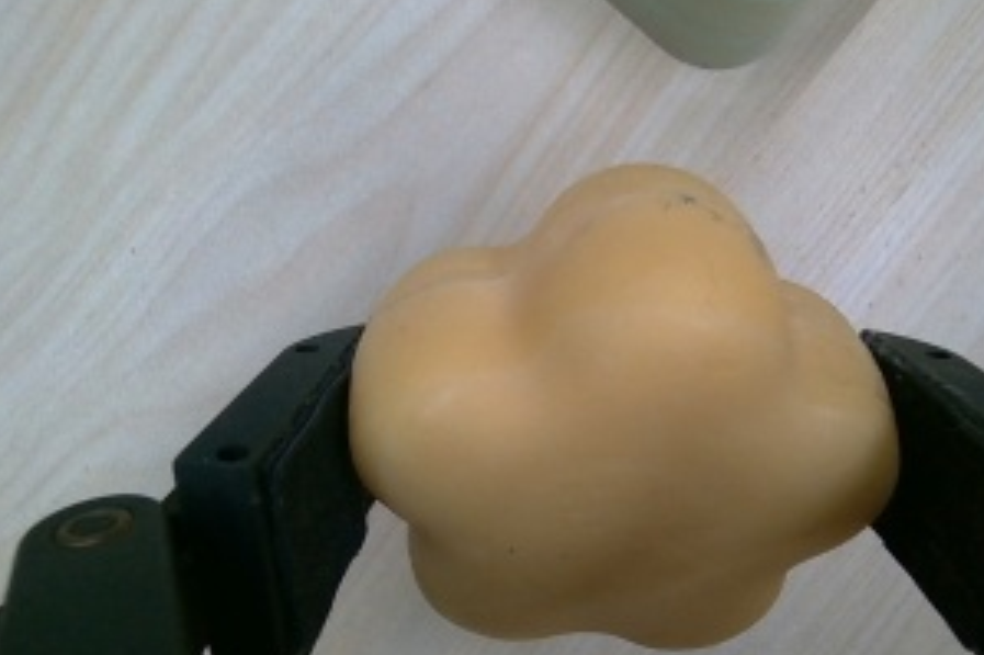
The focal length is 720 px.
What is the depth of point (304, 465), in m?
0.075
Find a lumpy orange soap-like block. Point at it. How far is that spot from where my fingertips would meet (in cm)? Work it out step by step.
Where the fingertips would meet: pixel (634, 419), depth ≈ 11.2 cm
Lumpy orange soap-like block: pixel (623, 439), depth ≈ 7.3 cm
Forward = object depth − fingertip depth = 7.3 − 11.2 = -3.9 cm
Right of the fingertips ≈ -0.5 cm
Down from the fingertips ≈ 0.0 cm
Distance = √(forward² + right² + down²) = √((-3.9)² + (-0.5)² + 0.0²) = 3.9 cm
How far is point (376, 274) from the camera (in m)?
0.165
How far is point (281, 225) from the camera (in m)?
0.163
